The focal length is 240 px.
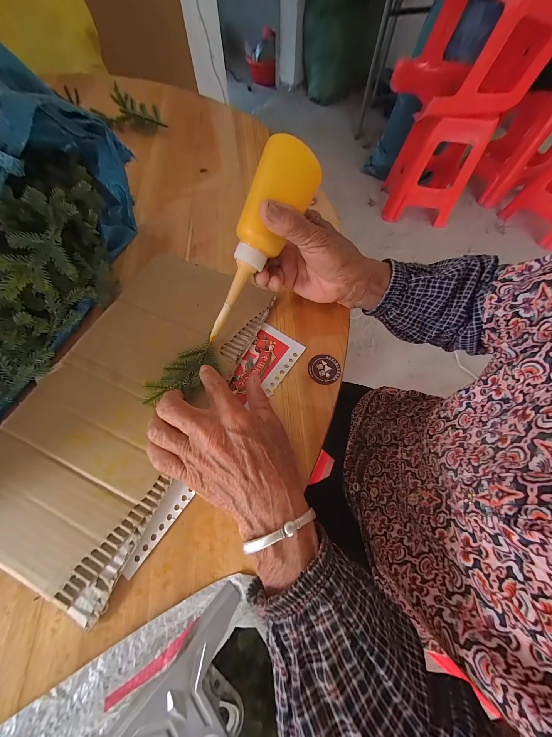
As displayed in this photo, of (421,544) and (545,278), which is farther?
(421,544)

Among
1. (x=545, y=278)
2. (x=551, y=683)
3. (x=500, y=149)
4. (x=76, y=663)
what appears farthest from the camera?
(x=500, y=149)

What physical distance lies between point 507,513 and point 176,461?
22.7cm

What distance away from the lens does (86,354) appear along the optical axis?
0.250m

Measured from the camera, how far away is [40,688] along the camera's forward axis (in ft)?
0.520

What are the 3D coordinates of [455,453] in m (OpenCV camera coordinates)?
(0.162, 0.077, 0.214)

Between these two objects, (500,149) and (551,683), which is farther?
(500,149)

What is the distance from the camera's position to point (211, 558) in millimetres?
189

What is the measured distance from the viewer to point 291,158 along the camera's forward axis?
201 mm

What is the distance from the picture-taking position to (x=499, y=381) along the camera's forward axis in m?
0.213

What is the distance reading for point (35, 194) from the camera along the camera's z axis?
0.746 feet

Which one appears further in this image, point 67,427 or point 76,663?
point 67,427

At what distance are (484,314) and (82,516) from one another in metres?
0.431

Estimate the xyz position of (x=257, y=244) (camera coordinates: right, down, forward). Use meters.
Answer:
(-0.017, -0.112, 0.216)

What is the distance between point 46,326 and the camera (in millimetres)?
244

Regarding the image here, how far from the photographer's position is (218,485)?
0.573ft

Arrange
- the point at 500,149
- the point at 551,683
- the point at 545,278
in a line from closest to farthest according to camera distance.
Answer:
the point at 551,683 < the point at 545,278 < the point at 500,149

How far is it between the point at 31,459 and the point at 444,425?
401 millimetres

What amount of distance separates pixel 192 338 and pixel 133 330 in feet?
0.217

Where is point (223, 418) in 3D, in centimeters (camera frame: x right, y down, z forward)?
(-3.9, 3.7, 17.9)

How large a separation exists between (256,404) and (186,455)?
0.071m

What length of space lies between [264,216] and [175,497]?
9.74 inches

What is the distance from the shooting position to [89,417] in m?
0.224
